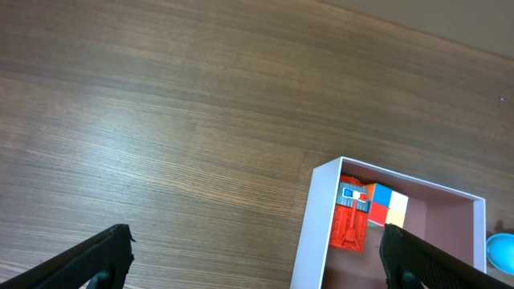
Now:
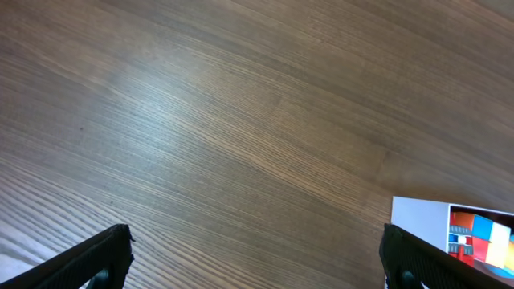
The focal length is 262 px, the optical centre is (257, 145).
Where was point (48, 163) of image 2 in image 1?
out of view
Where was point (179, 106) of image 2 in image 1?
[99, 152]
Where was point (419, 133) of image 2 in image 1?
[329, 129]
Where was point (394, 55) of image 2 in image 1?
[293, 67]
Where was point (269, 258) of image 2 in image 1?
[212, 278]
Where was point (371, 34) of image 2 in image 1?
[268, 52]
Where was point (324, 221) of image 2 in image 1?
[258, 229]
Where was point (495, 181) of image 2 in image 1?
[404, 156]
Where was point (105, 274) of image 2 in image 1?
on the gripper
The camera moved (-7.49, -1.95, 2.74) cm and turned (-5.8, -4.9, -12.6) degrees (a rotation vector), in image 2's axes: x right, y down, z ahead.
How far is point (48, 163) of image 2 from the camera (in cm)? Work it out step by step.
Same point in image 1: out of view, so can't triangulate
Depth by eye ≈ 30.7 cm
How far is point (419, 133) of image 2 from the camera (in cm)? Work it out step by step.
Same point in image 1: (329, 129)
Lens distortion: small
Corrected for the turn = (329, 129) rotated by (5.8, 4.9, 12.6) degrees = (359, 121)
Parallax in x = 359 - 419 = -60 px
Pixels from centre = 359 - 257 = 102 px
Depth = (focal length · move right - pixels from centre · move ahead) / parallax = (262 · (-7.49) - 102 · 2.74) / (-60) = (-1962.38 - 279.48) / (-60) = -2241.86 / (-60) = 37.4 cm
